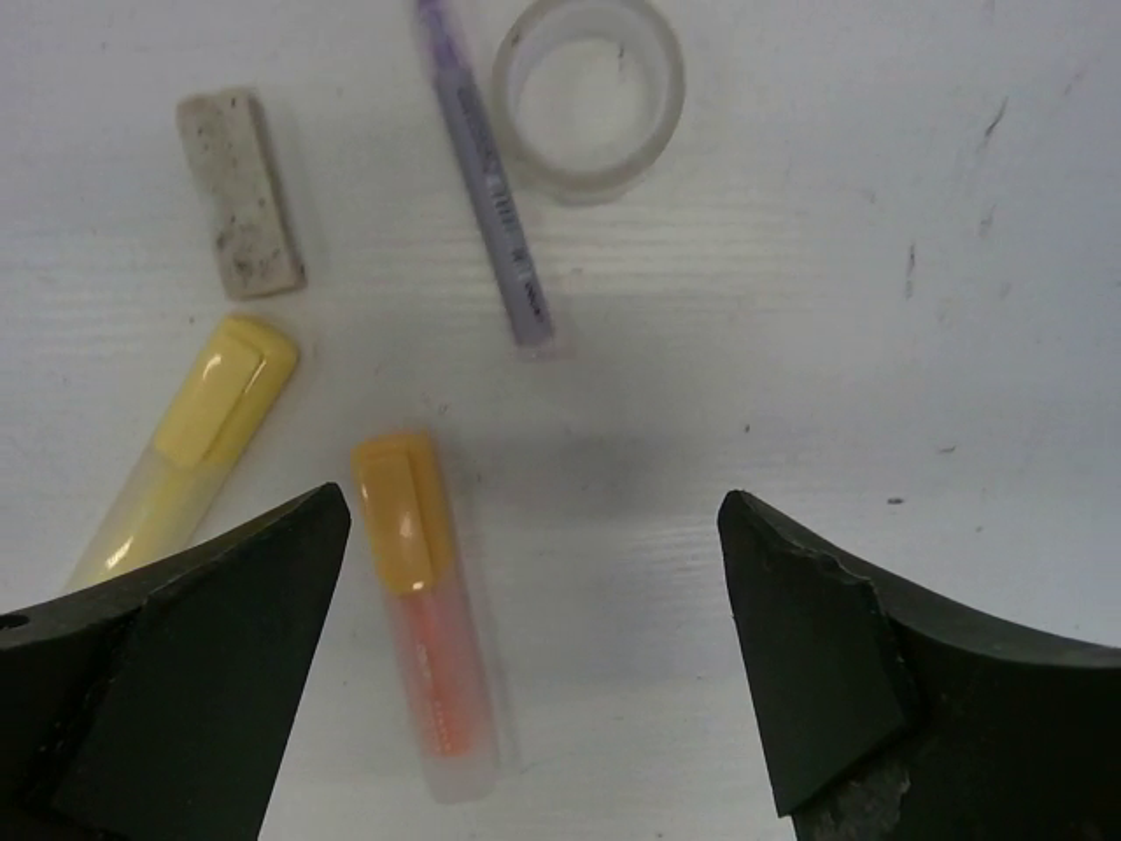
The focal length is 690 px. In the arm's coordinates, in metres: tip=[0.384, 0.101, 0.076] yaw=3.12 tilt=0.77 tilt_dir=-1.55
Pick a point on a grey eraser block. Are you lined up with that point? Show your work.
Grey eraser block: at (239, 190)
Where the gripper would land if lowered straight down: (546, 462)
Error right in the image ≈ -0.085 m
Error up in the image ≈ 0.076 m
Image right, in the arm's axes = (cos(yaw), sin(yaw)) = (cos(3.12), sin(3.12)) = (-1.000, 0.022)
Image up, in the arm's axes = (-sin(yaw), cos(yaw)) = (-0.022, -1.000)
Move = error right * image right + error up * image up = -0.085 * (-1.000, 0.022) + 0.076 * (-0.022, -1.000) = (0.083, -0.078) m
Target = tip + move = (0.384, 0.101) + (0.083, -0.078) = (0.467, 0.023) m
Length of the move = sqrt(0.083^2 + (-0.078)^2) = 0.114 m
Lined up (within 0.02 m)? 0.114 >= 0.02, so no
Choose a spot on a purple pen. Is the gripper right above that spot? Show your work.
Purple pen: at (487, 176)
Where the gripper would land if lowered straight down: (546, 462)
Error right in the image ≈ -0.017 m
Error up in the image ≈ 0.081 m
Image right, in the arm's axes = (cos(yaw), sin(yaw)) = (cos(3.12), sin(3.12)) = (-1.000, 0.022)
Image up, in the arm's axes = (-sin(yaw), cos(yaw)) = (-0.022, -1.000)
Move = error right * image right + error up * image up = -0.017 * (-1.000, 0.022) + 0.081 * (-0.022, -1.000) = (0.015, -0.081) m
Target = tip + move = (0.384, 0.101) + (0.015, -0.081) = (0.399, 0.020) m
Length of the move = sqrt(0.015^2 + (-0.081)^2) = 0.082 m
Lined up (within 0.02 m)? 0.082 >= 0.02, so no
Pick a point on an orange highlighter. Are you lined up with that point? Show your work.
Orange highlighter: at (431, 605)
Where the gripper would land if lowered straight down: (546, 462)
Error right in the image ≈ -0.033 m
Error up in the image ≈ -0.041 m
Image right, in the arm's axes = (cos(yaw), sin(yaw)) = (cos(3.12), sin(3.12)) = (-1.000, 0.022)
Image up, in the arm's axes = (-sin(yaw), cos(yaw)) = (-0.022, -1.000)
Move = error right * image right + error up * image up = -0.033 * (-1.000, 0.022) + (-0.041) * (-0.022, -1.000) = (0.034, 0.040) m
Target = tip + move = (0.384, 0.101) + (0.034, 0.040) = (0.418, 0.141) m
Length of the move = sqrt(0.034^2 + 0.040^2) = 0.052 m
Lined up (within 0.02 m)? 0.052 >= 0.02, so no
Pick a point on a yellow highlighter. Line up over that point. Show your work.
Yellow highlighter: at (190, 438)
Where the gripper would land if lowered straight down: (546, 462)
Error right in the image ≈ -0.100 m
Error up in the image ≈ 0.008 m
Image right, in the arm's axes = (cos(yaw), sin(yaw)) = (cos(3.12), sin(3.12)) = (-1.000, 0.022)
Image up, in the arm's axes = (-sin(yaw), cos(yaw)) = (-0.022, -1.000)
Move = error right * image right + error up * image up = -0.100 * (-1.000, 0.022) + 0.008 * (-0.022, -1.000) = (0.100, -0.010) m
Target = tip + move = (0.384, 0.101) + (0.100, -0.010) = (0.484, 0.091) m
Length of the move = sqrt(0.100^2 + (-0.010)^2) = 0.100 m
Already lined up (within 0.02 m)? 0.100 >= 0.02, so no
